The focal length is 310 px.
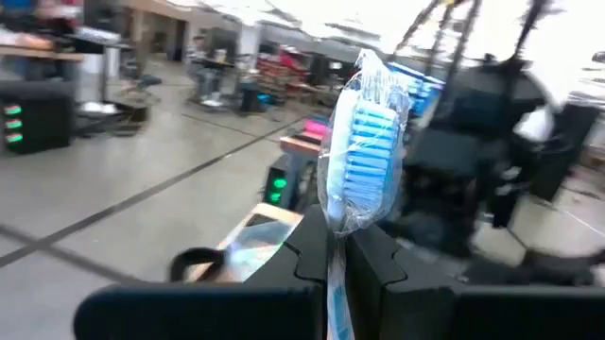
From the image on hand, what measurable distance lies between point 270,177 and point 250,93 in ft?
12.450

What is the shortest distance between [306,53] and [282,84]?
702 mm

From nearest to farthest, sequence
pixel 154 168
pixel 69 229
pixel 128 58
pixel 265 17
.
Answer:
pixel 69 229, pixel 154 168, pixel 128 58, pixel 265 17

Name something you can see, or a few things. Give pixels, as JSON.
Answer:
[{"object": "wrapped blue-bristled clear plastic toothbrush", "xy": [364, 155]}]

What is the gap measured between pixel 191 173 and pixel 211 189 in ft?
1.326

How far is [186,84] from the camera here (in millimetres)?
5569

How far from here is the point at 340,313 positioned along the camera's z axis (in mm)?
86

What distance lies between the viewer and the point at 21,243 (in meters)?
1.667

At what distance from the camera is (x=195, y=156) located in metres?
3.572

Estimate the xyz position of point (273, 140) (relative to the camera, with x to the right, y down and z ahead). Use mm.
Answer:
(-510, -537, 5101)

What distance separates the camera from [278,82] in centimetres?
561.5

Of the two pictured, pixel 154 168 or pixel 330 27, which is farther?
pixel 330 27

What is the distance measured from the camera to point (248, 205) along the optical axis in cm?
271.7

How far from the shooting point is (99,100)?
411.4 centimetres

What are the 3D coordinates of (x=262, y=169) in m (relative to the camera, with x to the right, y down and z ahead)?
(-0.505, -0.036, 3.690)

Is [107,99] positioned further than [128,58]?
No

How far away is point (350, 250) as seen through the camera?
0.262 feet

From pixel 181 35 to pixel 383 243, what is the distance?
6.064 meters
